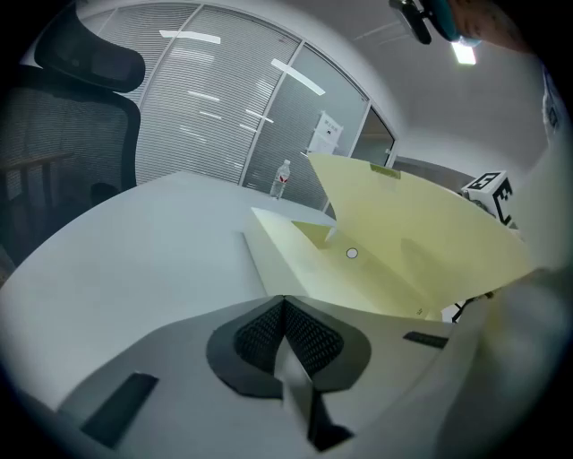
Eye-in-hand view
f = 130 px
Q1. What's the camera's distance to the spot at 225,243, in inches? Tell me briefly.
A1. Somewhere near 7.9 inches.

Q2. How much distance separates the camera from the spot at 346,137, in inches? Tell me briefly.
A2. 51.6 inches, roughly.

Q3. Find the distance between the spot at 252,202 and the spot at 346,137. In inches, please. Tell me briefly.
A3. They're about 59.5 inches apart.

